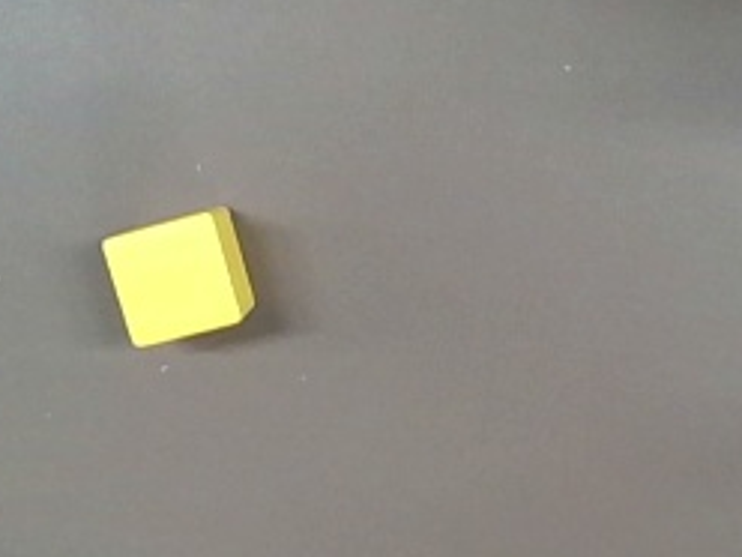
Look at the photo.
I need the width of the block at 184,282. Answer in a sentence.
I'd put it at 5.5 centimeters.
